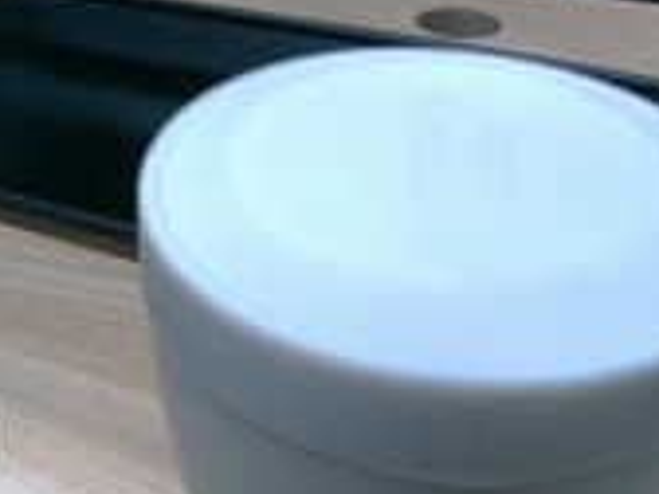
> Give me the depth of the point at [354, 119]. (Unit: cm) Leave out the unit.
8
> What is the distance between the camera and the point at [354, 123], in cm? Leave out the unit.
8
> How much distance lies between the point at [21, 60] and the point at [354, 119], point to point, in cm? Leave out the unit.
30
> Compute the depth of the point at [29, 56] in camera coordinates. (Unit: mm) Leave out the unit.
348
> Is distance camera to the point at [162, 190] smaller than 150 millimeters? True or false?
true
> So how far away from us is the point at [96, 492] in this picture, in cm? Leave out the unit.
19
